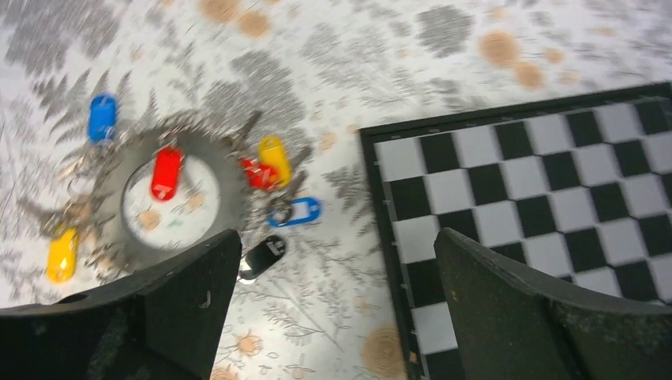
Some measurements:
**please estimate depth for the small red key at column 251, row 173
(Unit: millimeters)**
about 311 mm

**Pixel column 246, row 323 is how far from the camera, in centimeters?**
about 29.0 cm

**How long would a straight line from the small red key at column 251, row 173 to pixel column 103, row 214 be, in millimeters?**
about 134 mm

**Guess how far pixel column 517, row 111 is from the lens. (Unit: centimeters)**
about 31.5 cm

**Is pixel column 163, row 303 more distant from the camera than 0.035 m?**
yes

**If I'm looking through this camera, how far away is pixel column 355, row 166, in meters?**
about 0.320 m

